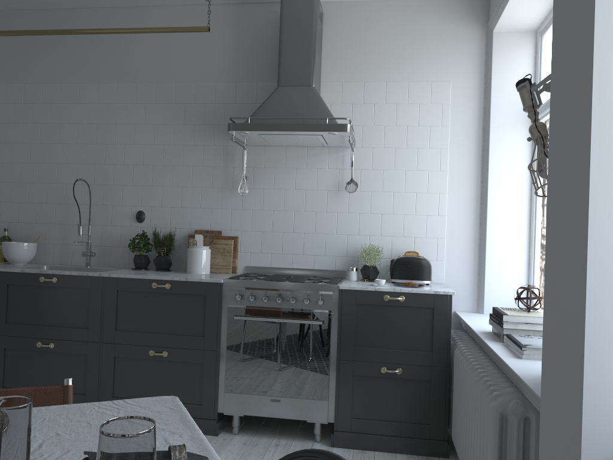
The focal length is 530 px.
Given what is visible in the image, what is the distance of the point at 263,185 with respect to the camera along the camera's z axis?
4136 millimetres

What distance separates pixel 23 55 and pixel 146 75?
3.67ft

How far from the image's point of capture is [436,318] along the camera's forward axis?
3.33m

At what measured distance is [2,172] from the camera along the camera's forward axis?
4466 mm

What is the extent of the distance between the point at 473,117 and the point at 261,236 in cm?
182

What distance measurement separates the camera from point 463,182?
3.92m

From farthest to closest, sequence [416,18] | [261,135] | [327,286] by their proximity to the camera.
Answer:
[416,18], [261,135], [327,286]

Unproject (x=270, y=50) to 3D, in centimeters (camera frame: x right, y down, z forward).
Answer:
(-28, -141, 415)

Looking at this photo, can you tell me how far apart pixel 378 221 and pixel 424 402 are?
134cm

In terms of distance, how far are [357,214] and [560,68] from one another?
265 cm

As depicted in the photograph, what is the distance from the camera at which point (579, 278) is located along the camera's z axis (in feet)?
4.38

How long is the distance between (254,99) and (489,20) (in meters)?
1.83

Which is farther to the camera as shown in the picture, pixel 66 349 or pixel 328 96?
pixel 328 96

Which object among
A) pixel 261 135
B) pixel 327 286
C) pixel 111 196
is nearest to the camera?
pixel 327 286

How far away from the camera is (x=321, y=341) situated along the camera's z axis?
3436 mm

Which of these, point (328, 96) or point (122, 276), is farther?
point (328, 96)

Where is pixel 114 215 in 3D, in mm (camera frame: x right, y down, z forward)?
(-1564, -119, 4314)

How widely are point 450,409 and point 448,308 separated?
68cm

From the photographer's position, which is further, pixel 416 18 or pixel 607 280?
pixel 416 18

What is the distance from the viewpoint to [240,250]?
13.6 ft

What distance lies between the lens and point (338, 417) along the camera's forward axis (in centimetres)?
340

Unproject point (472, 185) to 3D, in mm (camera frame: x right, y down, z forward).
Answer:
(1223, -328, 3909)

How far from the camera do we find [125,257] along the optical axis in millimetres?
4291
